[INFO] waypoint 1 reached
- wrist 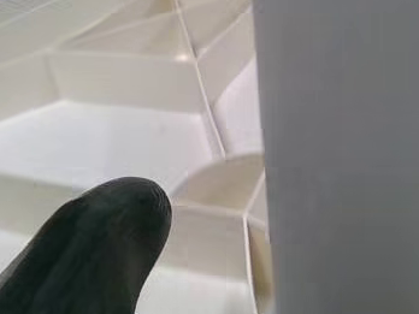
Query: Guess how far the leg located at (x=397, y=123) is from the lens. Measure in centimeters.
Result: 5.4 centimetres
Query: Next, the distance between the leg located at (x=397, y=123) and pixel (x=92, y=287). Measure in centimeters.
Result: 4.6 centimetres
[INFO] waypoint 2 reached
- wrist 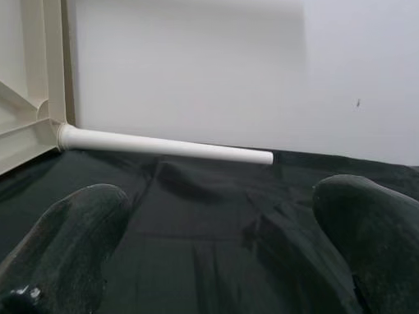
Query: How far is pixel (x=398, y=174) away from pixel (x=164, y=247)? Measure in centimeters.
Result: 50.3 centimetres
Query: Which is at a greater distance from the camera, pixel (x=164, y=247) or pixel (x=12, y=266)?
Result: Pixel (x=164, y=247)
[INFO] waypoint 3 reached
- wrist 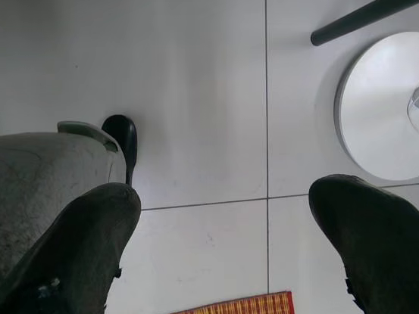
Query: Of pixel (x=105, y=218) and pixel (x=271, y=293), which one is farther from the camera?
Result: Pixel (x=271, y=293)
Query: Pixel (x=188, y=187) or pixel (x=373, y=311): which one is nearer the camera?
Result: Pixel (x=373, y=311)
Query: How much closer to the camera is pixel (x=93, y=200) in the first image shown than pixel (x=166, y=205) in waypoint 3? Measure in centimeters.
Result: 53.9 centimetres
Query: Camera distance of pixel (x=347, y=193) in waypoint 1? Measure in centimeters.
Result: 6.1 centimetres
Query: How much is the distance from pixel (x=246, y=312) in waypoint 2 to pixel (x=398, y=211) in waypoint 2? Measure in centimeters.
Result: 21.3 centimetres
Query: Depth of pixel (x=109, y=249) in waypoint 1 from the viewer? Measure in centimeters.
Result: 7.5 centimetres
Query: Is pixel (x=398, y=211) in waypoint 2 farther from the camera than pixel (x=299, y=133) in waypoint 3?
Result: Nope
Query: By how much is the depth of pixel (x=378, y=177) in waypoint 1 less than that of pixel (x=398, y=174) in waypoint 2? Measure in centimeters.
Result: 57.6 centimetres
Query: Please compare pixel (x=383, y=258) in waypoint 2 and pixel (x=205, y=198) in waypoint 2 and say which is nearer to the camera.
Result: Pixel (x=383, y=258) in waypoint 2
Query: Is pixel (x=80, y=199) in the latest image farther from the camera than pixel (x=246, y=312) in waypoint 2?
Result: Nope
